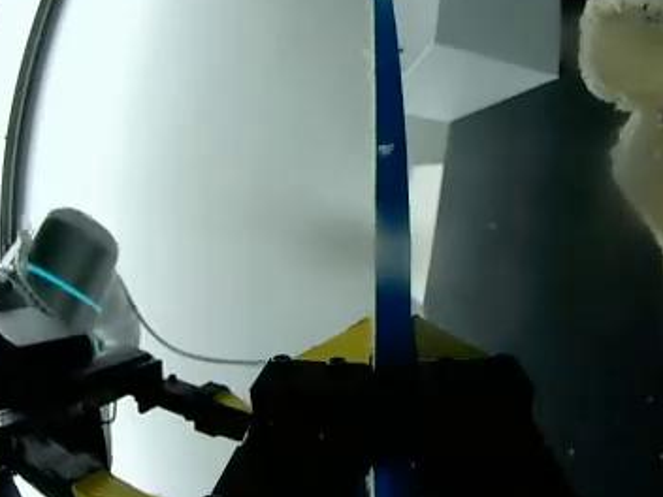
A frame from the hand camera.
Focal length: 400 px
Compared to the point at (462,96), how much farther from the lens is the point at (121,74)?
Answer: Around 1.00 m.
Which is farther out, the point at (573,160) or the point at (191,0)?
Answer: The point at (191,0).
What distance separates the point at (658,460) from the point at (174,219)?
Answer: Around 1.72 m.
